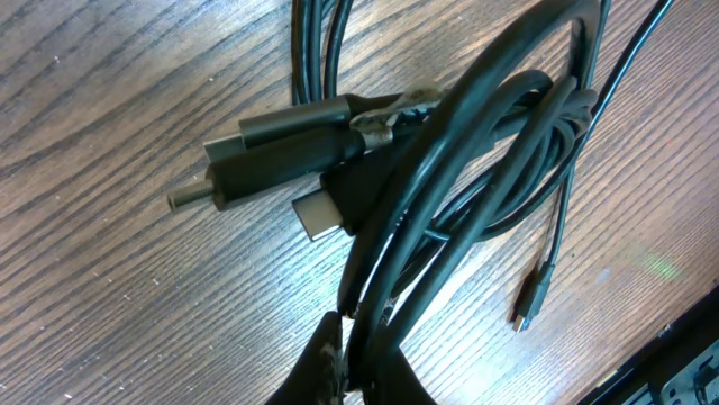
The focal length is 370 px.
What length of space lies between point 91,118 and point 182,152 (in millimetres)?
31

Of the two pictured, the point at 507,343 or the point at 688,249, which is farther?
the point at 688,249

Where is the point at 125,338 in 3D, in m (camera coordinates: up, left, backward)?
(-0.059, 0.103, -0.158)

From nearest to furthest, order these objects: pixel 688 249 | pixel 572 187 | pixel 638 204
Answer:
1. pixel 572 187
2. pixel 638 204
3. pixel 688 249

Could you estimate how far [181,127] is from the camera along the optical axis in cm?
13.7

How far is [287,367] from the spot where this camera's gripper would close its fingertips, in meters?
0.116

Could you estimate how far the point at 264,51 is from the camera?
0.450ft

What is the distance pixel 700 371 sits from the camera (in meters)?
0.282

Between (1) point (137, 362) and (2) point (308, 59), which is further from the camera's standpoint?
(1) point (137, 362)

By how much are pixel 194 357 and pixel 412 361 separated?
0.122 m

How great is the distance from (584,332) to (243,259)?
0.251 metres

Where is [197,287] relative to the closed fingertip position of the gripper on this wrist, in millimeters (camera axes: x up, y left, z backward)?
(-3, 71, -65)

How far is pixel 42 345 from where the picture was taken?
14.8 centimetres

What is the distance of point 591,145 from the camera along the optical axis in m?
0.207

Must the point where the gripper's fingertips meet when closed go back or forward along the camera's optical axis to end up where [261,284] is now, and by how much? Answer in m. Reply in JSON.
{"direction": "forward", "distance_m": 0.075}

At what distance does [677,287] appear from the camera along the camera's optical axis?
0.286m

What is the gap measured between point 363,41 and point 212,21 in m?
0.057

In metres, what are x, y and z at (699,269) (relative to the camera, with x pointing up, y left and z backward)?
(-0.052, -0.269, -0.287)

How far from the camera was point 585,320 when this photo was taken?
0.860 feet

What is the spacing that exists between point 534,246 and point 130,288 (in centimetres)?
21.2

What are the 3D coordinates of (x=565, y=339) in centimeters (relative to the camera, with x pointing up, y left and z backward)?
(-9.8, -14.8, -26.2)

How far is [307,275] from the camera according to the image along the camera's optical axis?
0.176 metres

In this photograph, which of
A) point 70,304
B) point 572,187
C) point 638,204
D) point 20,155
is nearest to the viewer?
point 20,155

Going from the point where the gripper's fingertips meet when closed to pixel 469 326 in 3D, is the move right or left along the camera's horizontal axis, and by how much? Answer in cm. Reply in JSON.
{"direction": "right", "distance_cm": 6.8}

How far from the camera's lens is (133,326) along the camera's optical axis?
0.157m

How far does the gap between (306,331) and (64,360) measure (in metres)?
0.103
